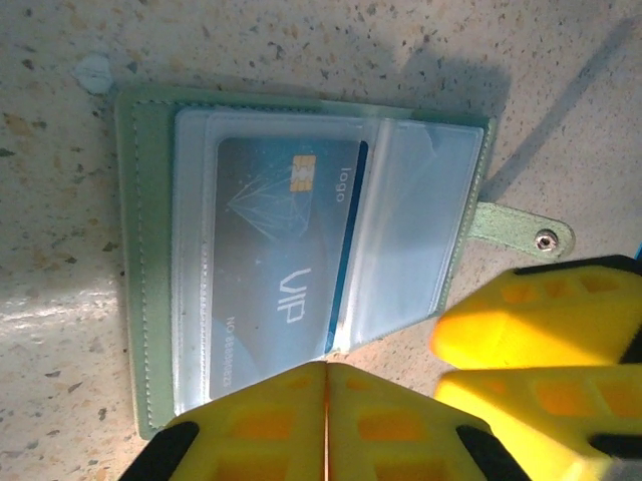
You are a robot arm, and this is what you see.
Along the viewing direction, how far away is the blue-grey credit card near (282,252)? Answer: About 122mm.
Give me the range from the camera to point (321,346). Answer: About 154mm.
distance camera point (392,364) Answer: About 215mm.
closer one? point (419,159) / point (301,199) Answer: Point (301,199).
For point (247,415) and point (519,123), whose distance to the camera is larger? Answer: Point (519,123).
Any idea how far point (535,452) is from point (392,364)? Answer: About 134mm.
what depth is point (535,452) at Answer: About 84mm.
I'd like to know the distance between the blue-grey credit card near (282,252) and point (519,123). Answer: About 156mm.
